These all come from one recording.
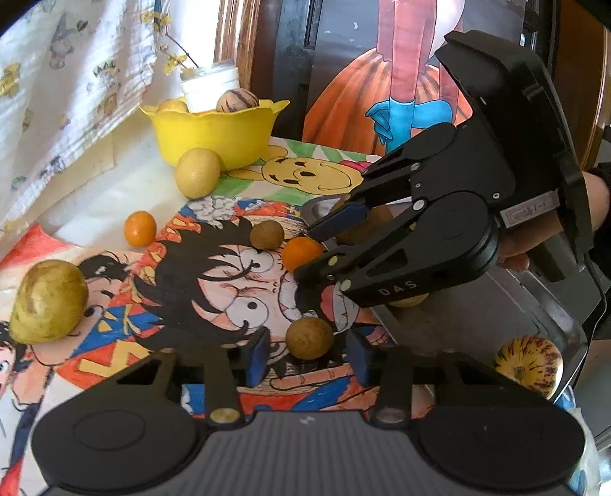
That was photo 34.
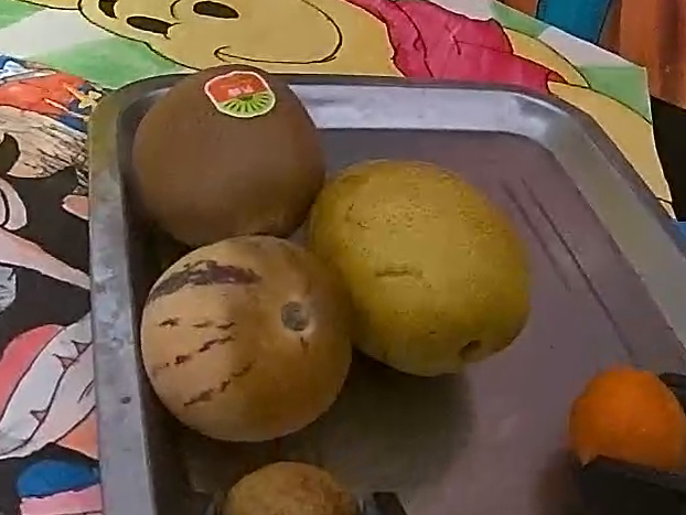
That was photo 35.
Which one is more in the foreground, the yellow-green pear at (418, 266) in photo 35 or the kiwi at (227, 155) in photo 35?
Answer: I'd say the yellow-green pear.
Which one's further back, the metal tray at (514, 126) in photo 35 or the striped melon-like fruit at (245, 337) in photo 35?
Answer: The farther one is the metal tray.
